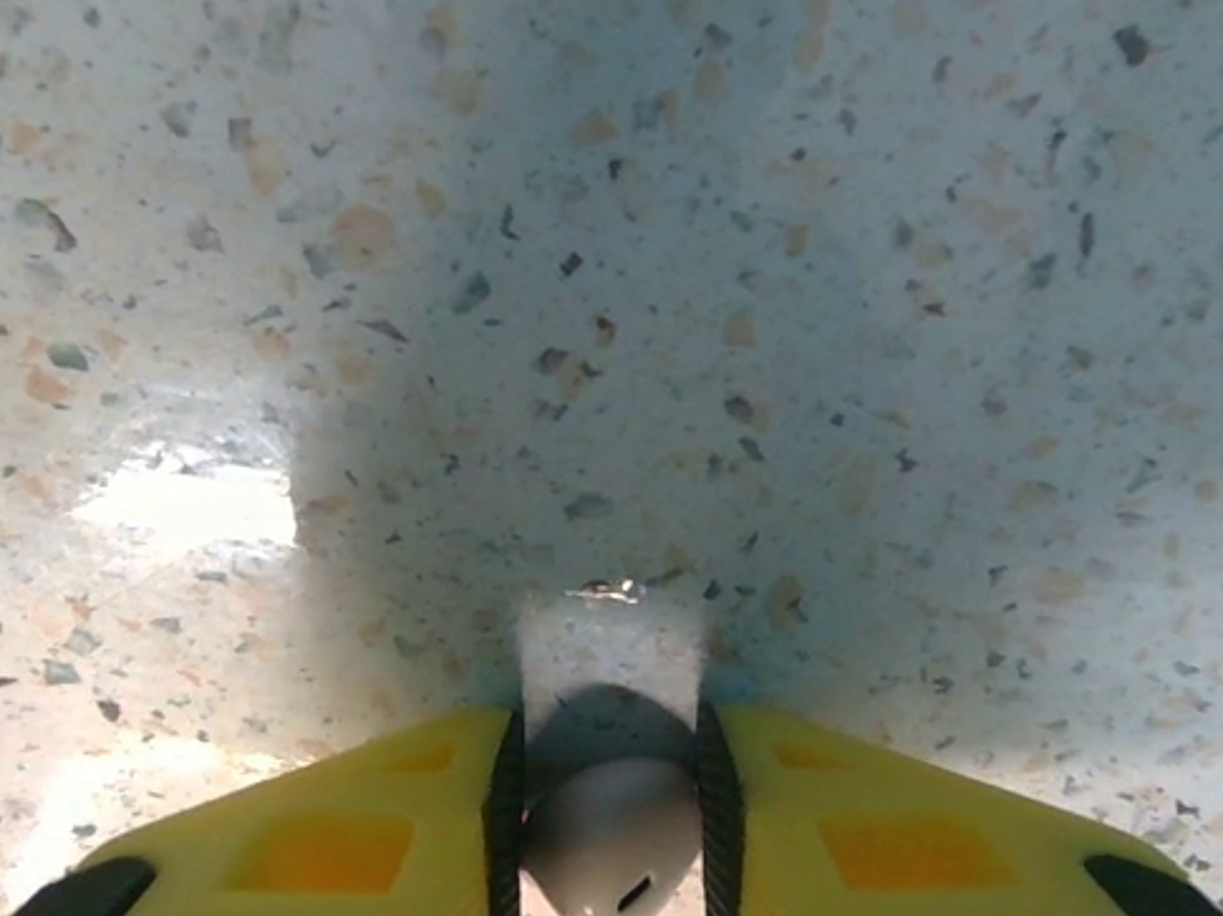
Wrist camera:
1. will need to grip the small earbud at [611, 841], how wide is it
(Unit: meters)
0.018 meters
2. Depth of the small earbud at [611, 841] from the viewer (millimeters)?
89 millimeters
